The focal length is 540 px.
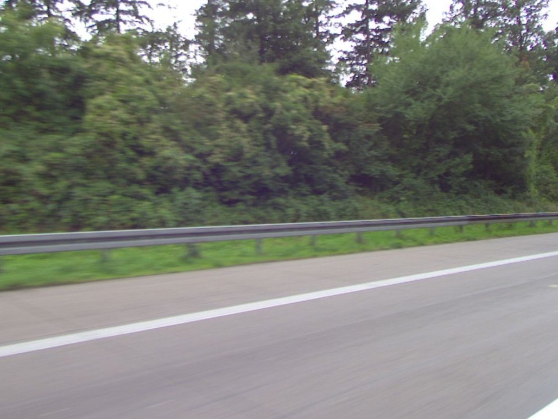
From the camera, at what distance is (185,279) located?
8979 mm

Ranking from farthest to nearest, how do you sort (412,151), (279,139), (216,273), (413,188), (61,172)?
(412,151), (413,188), (279,139), (61,172), (216,273)

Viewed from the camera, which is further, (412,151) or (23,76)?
(412,151)

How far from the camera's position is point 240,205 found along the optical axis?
55.6 ft

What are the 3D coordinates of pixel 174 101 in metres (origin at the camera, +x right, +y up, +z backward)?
(-3.39, 3.36, -17.15)

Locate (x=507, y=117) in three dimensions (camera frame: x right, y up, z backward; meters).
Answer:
(10.94, 4.32, -27.48)

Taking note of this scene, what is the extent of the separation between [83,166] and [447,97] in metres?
16.2

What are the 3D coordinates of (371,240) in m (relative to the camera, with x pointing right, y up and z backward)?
(2.54, -0.83, -15.60)

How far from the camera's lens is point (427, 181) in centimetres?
2492

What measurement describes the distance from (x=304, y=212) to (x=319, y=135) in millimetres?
2943

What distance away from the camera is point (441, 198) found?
26697 mm

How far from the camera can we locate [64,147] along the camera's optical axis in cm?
1368

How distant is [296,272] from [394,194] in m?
16.3

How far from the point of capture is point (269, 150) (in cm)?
1860

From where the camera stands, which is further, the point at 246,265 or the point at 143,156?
the point at 143,156

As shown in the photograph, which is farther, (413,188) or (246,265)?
(413,188)

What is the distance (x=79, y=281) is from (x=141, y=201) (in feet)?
20.7

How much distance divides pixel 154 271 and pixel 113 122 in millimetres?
6400

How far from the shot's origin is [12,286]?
7.74 metres

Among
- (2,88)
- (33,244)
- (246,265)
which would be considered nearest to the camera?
(33,244)

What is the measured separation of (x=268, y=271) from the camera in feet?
33.0

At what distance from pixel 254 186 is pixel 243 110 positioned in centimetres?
247

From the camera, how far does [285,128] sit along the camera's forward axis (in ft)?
61.5
